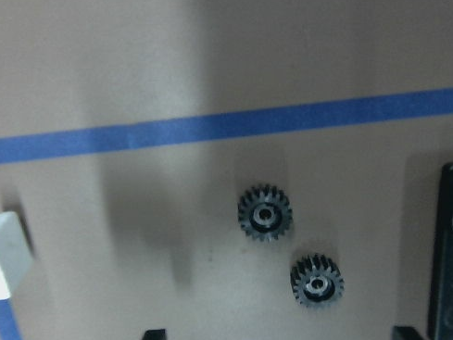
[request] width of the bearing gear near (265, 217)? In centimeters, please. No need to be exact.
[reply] about 2 cm
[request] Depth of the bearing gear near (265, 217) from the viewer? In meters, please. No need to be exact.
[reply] about 0.17 m
